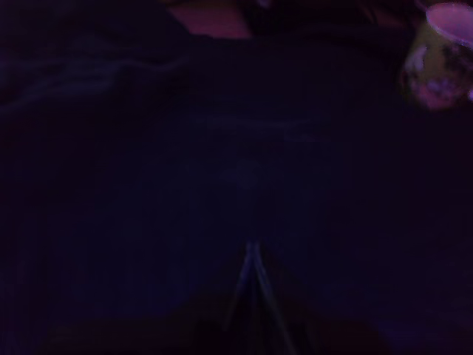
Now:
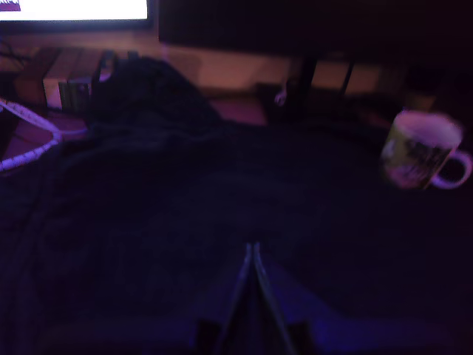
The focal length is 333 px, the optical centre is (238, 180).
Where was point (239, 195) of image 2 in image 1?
[229, 146]
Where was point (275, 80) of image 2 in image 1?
out of view
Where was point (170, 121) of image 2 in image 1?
[117, 44]
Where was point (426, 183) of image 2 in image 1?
[461, 99]
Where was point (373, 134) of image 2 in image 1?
[390, 38]
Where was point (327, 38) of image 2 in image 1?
out of view
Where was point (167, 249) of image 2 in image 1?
[139, 242]
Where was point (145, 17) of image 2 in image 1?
out of view
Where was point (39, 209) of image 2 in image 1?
out of view
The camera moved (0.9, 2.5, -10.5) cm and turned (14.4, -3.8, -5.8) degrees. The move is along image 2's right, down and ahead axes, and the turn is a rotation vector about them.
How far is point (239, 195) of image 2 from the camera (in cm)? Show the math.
Same point in image 1: (229, 146)
Lens distortion: small
Corrected for the turn = (229, 146) rotated by (-14.4, 3.8, 5.8) degrees = (250, 230)
Parallax in y = 230 - 195 = 35 px
Pixels from centre = 230 - 180 = 50 px
Depth = (focal length * move down - pixels from centre * move ahead) / parallax = (333 * 2.5 - 50 * (-10.5)) / 35 = (832.5 - (-525)) / 35 = 1357.5 / 35 = 38.8 cm
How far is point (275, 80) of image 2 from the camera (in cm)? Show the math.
Same point in image 1: out of view, so can't triangulate
Depth ≈ 66.8 cm
